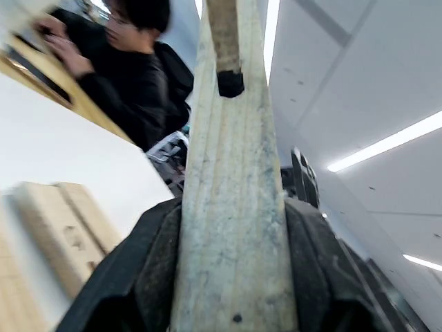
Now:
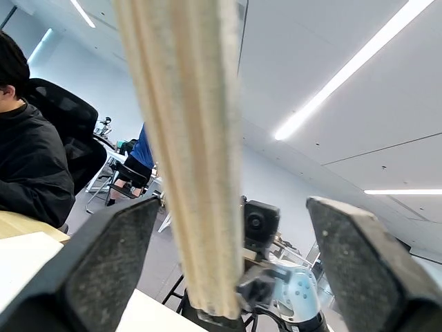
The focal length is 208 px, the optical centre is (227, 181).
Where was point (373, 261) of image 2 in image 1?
on the gripper
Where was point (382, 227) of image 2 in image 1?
on the gripper
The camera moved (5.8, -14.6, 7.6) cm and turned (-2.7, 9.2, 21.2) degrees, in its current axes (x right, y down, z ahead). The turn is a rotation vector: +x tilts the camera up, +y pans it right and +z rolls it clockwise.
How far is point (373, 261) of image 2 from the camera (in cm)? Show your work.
Match in image 1: it moves with the camera, so can't triangulate
Depth by eye ≈ 5.5 cm
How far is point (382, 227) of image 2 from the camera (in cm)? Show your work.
Match in image 1: it moves with the camera, so can't triangulate
Depth by eye ≈ 6.4 cm
